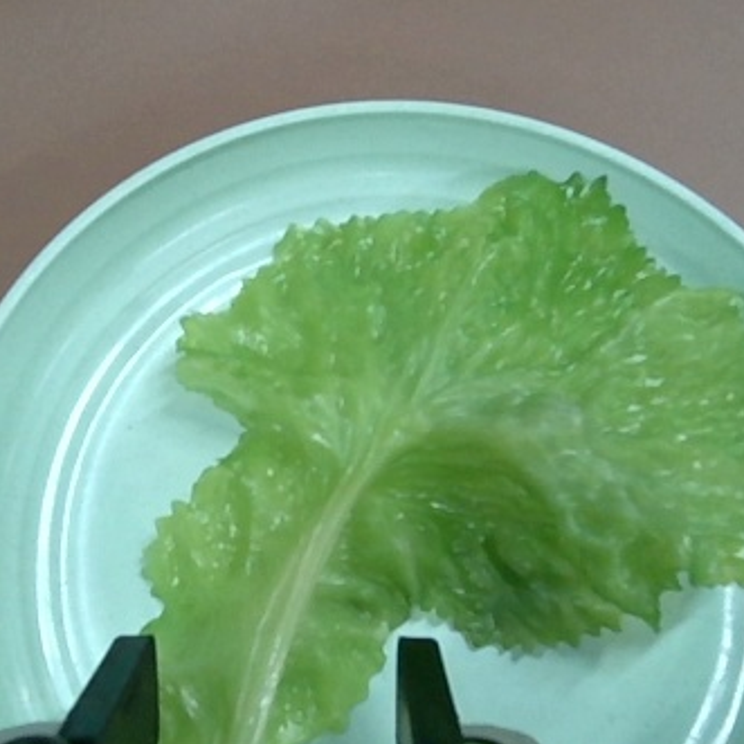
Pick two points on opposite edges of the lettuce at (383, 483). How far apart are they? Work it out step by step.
Real size ≈ 13.5 cm
Edges: (162, 610), (725, 290)
Apparent size = √((725 - 162)² + (610 - 290)²) = 648 px
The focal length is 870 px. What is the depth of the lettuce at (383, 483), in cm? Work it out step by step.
Distance = focal length × real size / apparent size = 870 × 13.5 / 648 = 18.1 cm
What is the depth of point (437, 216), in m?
0.208
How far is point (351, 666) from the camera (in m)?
0.168
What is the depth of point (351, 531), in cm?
17.2
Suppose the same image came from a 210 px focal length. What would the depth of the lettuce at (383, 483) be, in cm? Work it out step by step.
Distance = focal length × real size / apparent size = 210 × 13.5 / 648 = 4.4 cm
